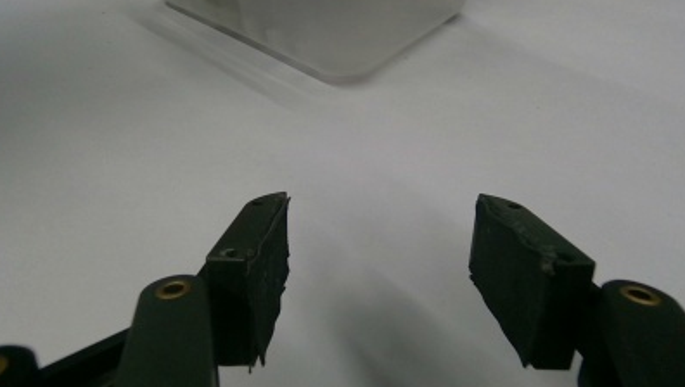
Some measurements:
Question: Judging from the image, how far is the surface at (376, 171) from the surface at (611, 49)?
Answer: 6.8 in

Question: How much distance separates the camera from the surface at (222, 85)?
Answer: 8.7 in

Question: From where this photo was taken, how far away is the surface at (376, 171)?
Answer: 6.7 in

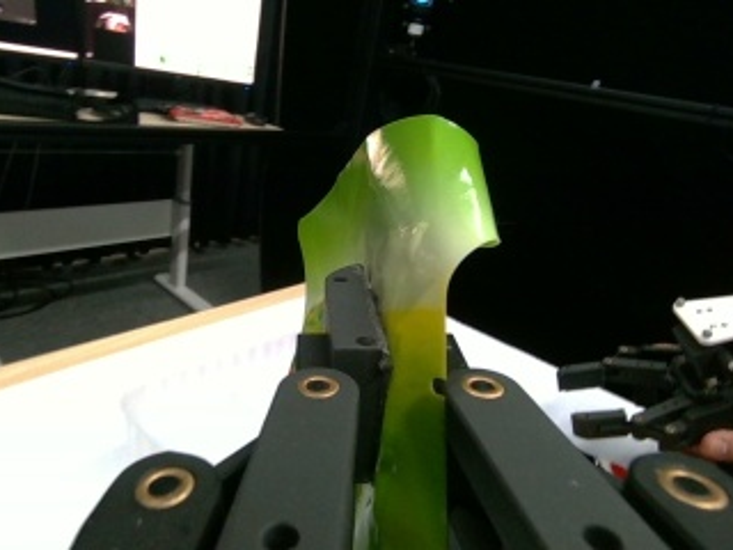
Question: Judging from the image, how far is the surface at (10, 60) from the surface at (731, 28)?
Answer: 70.8 in

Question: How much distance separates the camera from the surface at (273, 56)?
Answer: 77.8 in

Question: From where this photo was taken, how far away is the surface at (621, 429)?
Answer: 16.3 in

